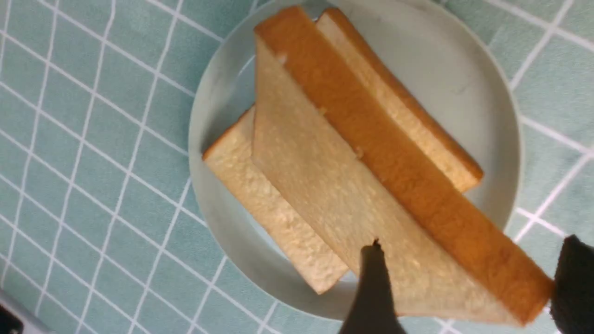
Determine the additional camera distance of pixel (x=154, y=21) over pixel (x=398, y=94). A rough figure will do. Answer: Subtracting the depth of pixel (x=398, y=94) from that of pixel (x=154, y=21) gives 6 centimeters.
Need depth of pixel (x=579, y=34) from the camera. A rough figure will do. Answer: Pixel (x=579, y=34) is at a depth of 20 centimeters.
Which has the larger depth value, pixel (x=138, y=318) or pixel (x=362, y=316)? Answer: In terms of distance to the camera, between pixel (x=138, y=318) and pixel (x=362, y=316) the larger belongs to pixel (x=138, y=318).
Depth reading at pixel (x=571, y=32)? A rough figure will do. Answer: Pixel (x=571, y=32) appears at a camera distance of 21 centimeters.
